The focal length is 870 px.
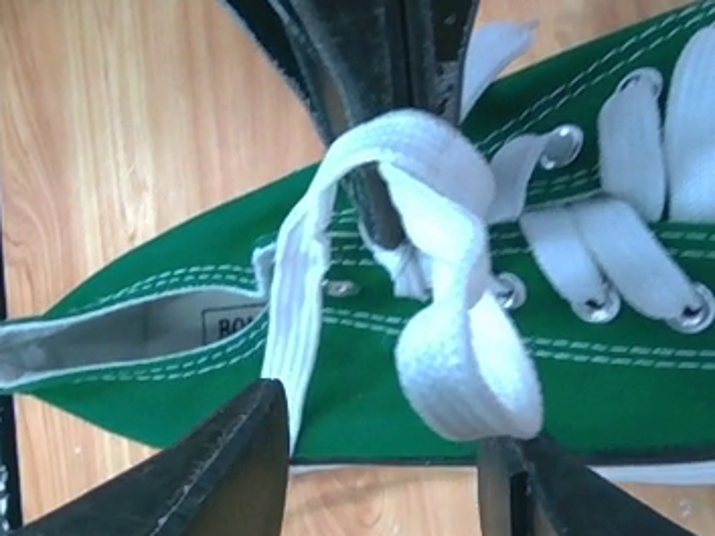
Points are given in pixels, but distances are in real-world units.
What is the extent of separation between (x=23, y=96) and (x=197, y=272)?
0.655 feet

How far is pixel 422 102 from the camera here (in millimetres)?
128

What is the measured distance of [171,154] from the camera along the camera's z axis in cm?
30.2

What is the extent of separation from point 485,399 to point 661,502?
104 mm

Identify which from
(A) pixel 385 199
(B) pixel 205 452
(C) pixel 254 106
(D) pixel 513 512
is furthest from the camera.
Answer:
(C) pixel 254 106

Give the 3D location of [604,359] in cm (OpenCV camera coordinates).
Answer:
(4.6, 1.7, 15.9)

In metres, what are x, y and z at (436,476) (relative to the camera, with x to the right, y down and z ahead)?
(0.021, 0.054, 0.221)

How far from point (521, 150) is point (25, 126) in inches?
10.36

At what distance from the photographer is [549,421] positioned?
17.0 cm

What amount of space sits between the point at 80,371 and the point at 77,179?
13.9cm

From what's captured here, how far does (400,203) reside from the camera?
0.126 meters

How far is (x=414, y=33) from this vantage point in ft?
0.392

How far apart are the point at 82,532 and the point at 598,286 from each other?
9.6 cm

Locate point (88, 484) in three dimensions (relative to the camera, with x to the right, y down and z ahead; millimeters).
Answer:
(-94, 77, 311)

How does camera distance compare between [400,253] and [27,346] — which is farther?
[27,346]

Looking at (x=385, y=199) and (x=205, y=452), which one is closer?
(x=205, y=452)

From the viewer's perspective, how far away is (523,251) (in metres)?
0.155

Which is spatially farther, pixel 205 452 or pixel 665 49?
pixel 665 49

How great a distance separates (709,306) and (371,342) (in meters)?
0.068

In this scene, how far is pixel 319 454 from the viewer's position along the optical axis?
0.666 ft

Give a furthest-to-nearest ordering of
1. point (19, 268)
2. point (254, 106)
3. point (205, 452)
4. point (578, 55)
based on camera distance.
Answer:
1. point (19, 268)
2. point (254, 106)
3. point (578, 55)
4. point (205, 452)

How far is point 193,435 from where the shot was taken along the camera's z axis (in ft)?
0.401

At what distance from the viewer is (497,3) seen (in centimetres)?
22.6
